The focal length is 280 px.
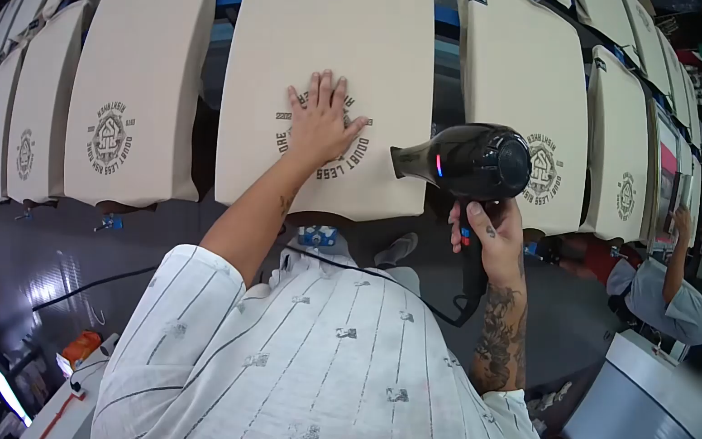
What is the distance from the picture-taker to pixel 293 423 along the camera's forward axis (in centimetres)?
15.0

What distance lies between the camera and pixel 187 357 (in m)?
0.178

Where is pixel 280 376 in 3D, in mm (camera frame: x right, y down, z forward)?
(-56, 124, 189)

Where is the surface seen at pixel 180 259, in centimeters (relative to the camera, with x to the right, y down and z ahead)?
(-19.5, 4.4, 27.2)

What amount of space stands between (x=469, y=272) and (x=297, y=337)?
21.7 centimetres

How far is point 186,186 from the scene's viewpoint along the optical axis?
1.708 feet

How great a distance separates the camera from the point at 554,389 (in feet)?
5.982

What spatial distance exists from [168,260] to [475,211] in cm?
34.9

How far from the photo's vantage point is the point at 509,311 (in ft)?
0.962

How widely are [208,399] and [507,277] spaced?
31.5 centimetres

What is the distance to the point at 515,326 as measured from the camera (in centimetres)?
29.4

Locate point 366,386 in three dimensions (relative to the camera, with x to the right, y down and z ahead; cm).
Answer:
(1.3, 14.1, 20.4)

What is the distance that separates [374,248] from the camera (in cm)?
137.8

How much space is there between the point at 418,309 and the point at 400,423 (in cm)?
19.5

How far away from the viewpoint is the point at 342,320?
28.7 cm

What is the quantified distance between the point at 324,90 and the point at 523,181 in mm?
358

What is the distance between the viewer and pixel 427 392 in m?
0.220
